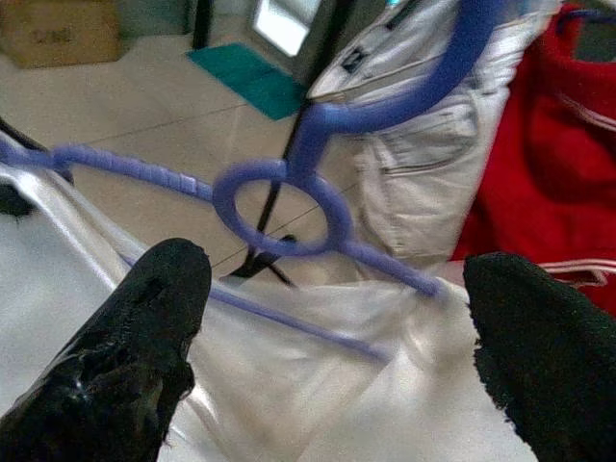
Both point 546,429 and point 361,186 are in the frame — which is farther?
point 361,186

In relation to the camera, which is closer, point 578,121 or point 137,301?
point 137,301

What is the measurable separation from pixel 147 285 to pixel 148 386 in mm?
19

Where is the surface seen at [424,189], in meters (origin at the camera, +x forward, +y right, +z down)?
(0.438, 0.132, -0.042)

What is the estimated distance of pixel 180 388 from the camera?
7.6 cm

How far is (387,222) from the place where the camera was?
48.4 centimetres

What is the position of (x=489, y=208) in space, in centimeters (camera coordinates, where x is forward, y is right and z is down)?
(46.2, 21.8, -2.1)

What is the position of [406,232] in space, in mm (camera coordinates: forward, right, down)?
(473, 120, 8)

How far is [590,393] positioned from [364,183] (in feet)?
1.466

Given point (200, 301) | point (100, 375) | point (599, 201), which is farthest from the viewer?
point (599, 201)

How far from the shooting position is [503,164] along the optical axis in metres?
0.466

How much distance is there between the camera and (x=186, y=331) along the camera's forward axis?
80mm

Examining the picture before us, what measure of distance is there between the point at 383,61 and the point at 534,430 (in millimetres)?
579

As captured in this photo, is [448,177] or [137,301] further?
[448,177]

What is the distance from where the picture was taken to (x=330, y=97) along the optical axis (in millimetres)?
500

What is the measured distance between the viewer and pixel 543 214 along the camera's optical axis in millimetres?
409

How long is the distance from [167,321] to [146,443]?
20 mm

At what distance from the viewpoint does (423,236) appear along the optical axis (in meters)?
0.468

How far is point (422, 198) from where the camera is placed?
1.456 ft

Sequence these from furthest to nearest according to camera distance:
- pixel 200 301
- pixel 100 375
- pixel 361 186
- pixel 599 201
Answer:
pixel 361 186
pixel 599 201
pixel 200 301
pixel 100 375

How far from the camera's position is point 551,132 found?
0.432 meters

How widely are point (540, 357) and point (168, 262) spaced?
0.253 feet

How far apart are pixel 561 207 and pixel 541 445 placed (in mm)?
398
